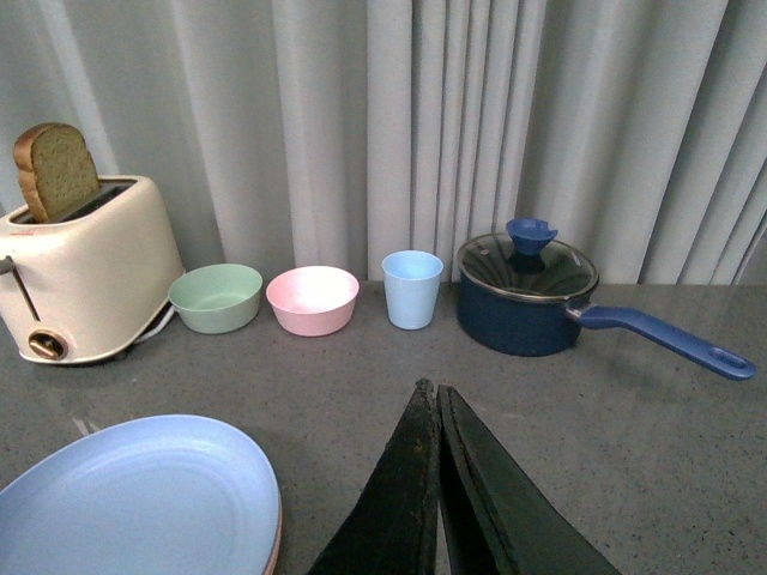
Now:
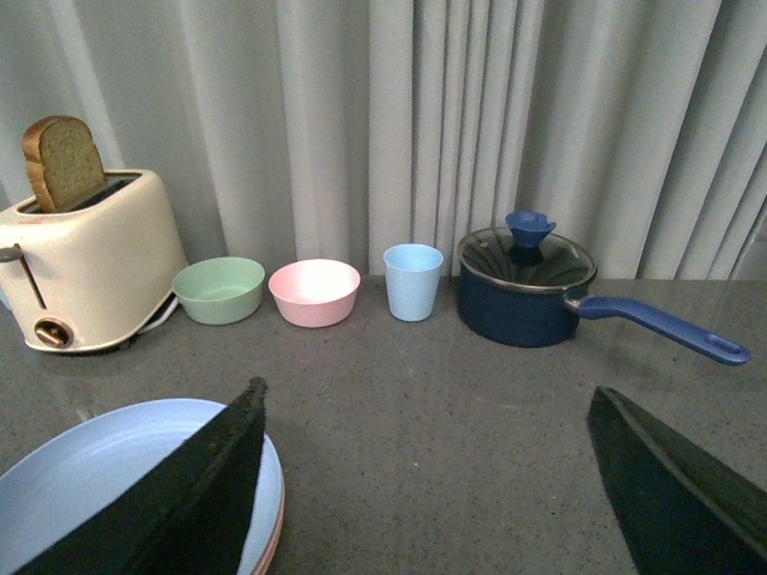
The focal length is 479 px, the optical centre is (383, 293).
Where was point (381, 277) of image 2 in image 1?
[380, 283]
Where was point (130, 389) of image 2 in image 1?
[125, 402]
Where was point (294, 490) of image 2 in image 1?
[292, 508]
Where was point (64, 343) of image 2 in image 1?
[58, 355]
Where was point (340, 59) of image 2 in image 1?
[338, 62]
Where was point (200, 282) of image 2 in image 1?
[197, 290]
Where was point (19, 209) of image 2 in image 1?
[11, 219]
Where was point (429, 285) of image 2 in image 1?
[429, 293]
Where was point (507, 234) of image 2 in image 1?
[508, 240]
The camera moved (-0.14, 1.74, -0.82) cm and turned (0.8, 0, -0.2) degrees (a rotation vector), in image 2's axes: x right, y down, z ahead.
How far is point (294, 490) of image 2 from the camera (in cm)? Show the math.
Same point in image 1: (292, 508)
Lens distortion: small
With the camera's turn undone = (292, 508) rotated by (-0.8, 0, 0.2) degrees = (291, 516)
Shift in y = 516 − 490 = 26 px
Pixels from centre = 516 − 293 = 223 px
Depth = (focal length × move down − pixels from centre × move ahead) / shift = (479 × 1.74 − 223 × (-0.82)) / 26 = (833.46 − (-182.86)) / 26 = 1016.32 / 26 = 39.1 cm
